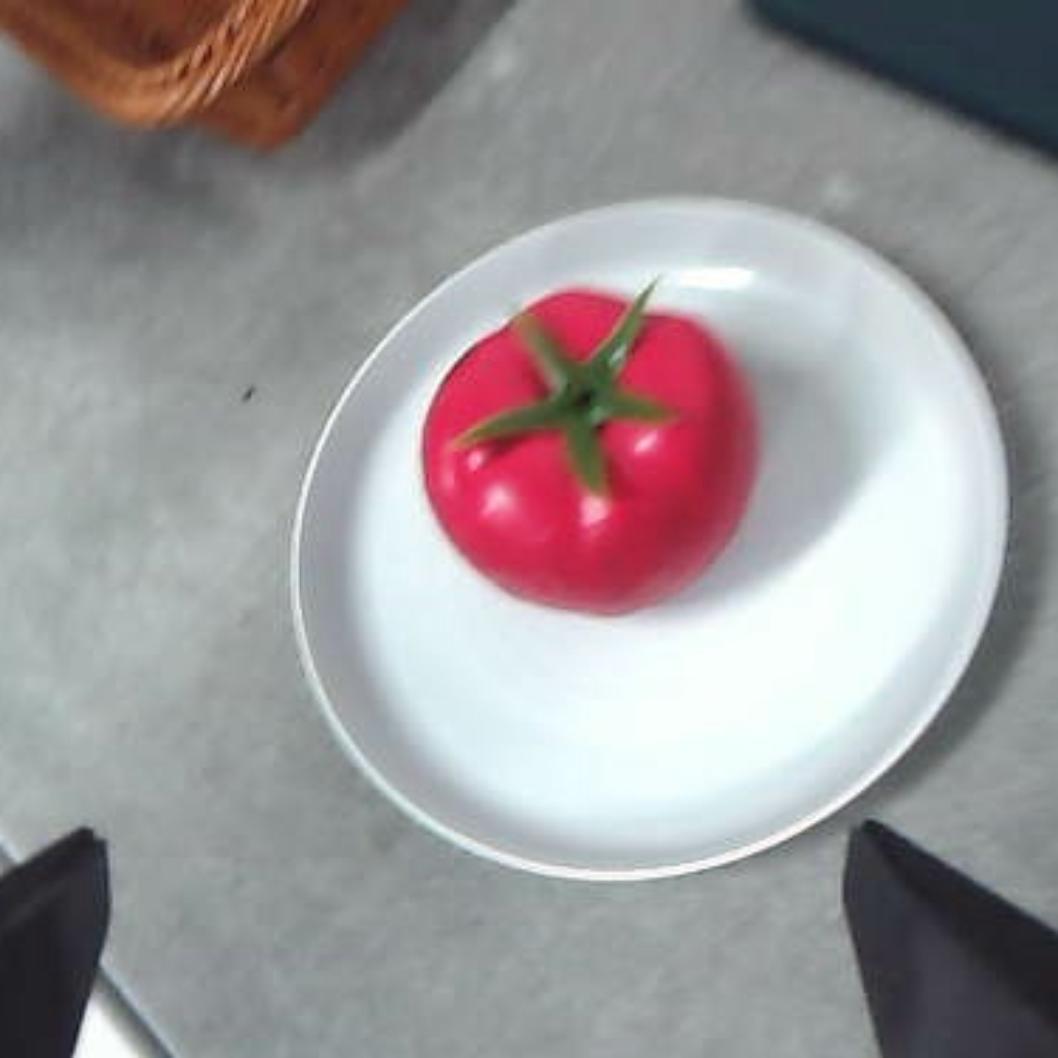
### If you moved each item into the custom-cut foam slot meant for the other, which would refuse to go in, the tomato at (588, 435) or the plate at (675, 734)?
the plate

### Hooking the basket at (249, 43) and towing it rightward across the picture would take it which way, toward the centre or away from the centre?
toward the centre

